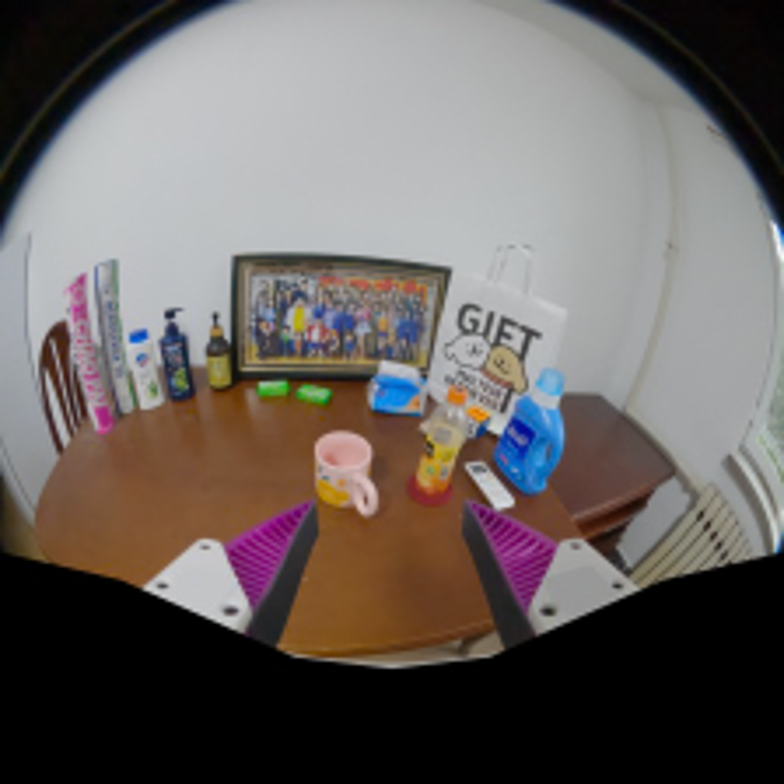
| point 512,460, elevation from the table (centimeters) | 4.6 |
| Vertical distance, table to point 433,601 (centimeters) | 0.0 |
